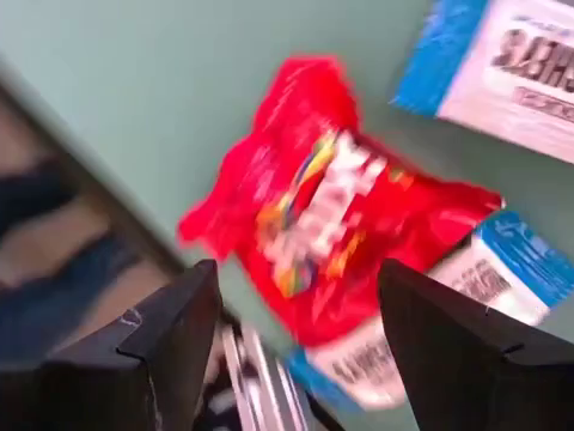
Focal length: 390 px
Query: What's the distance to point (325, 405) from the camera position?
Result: about 0.173 meters
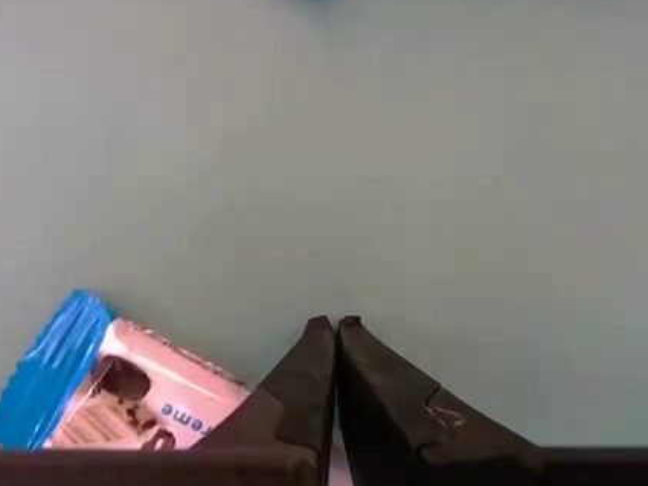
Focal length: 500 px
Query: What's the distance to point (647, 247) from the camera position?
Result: about 0.109 meters
